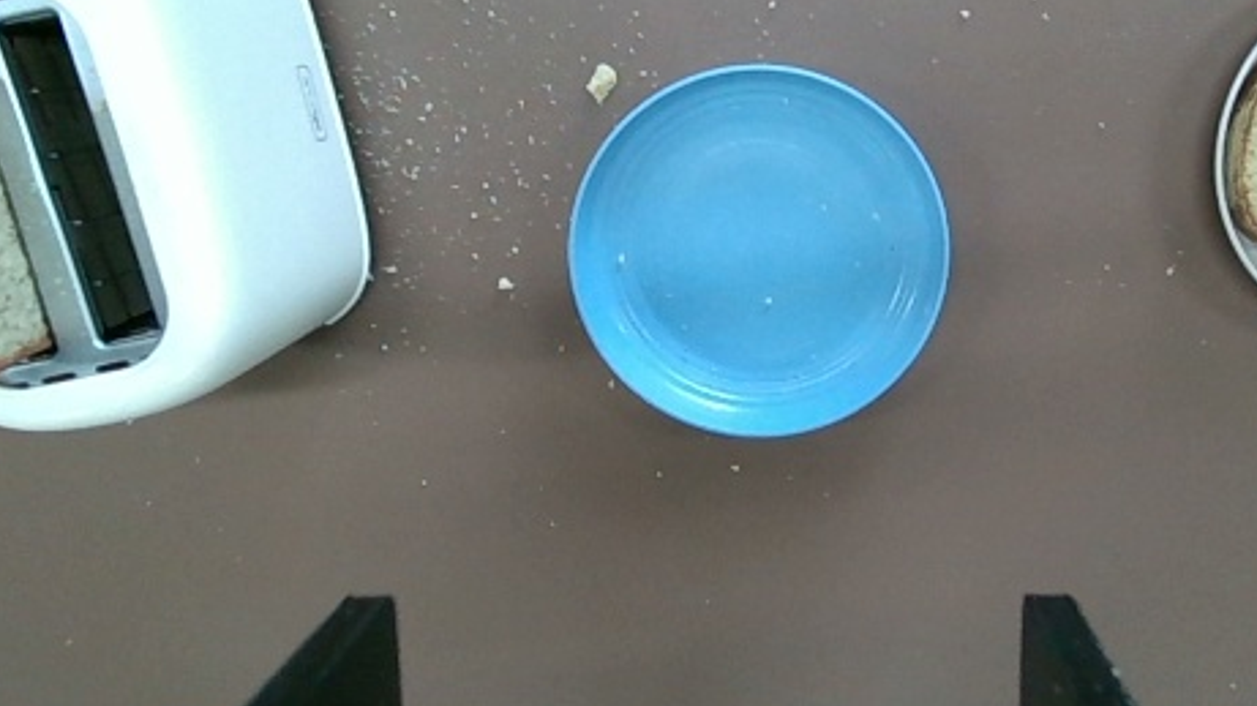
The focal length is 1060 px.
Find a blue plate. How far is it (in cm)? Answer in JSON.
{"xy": [756, 219], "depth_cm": 56.4}
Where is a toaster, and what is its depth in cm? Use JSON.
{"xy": [121, 14], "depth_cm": 39.2}
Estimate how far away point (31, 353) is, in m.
0.41
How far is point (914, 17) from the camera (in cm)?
55.3
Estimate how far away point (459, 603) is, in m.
0.60
